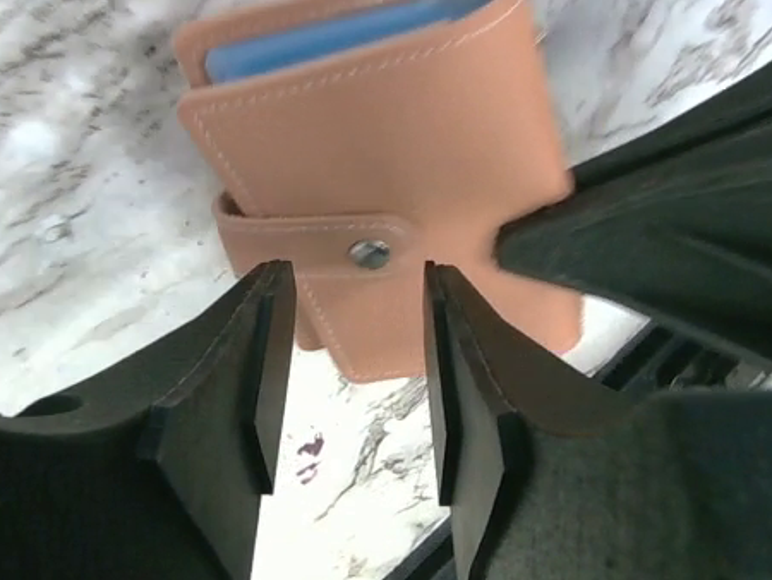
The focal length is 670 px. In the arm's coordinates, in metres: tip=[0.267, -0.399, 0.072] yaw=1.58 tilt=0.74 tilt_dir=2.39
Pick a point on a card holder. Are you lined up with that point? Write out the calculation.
Card holder: pixel (388, 132)
Where the gripper would land if lowered vertically: (325, 252)
Gap right in the picture ≈ 0.008 m
Gap up in the picture ≈ 0.032 m
Picture right, in the arm's axes = (cos(yaw), sin(yaw)) = (cos(1.58), sin(1.58)) = (-0.009, 1.000)
Picture up, in the arm's axes = (-sin(yaw), cos(yaw)) = (-1.000, -0.009)
Move = gap right × picture right + gap up × picture up = 0.008 × (-0.009, 1.000) + 0.032 × (-1.000, -0.009) = (-0.032, 0.008) m
New position = tip + move = (0.267, -0.399) + (-0.032, 0.008) = (0.235, -0.391) m
Length of the move = √((-0.032)² + 0.008²) = 0.033 m
Lined up (within 0.02 m)? 0.033 ≥ 0.02, so no
